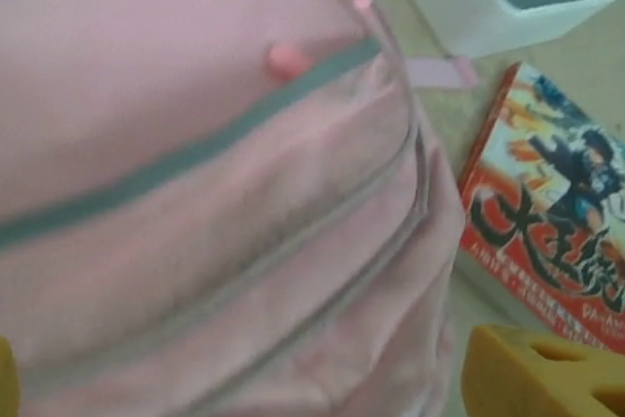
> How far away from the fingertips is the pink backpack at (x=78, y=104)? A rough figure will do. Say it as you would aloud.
one hundred fifty-six millimetres
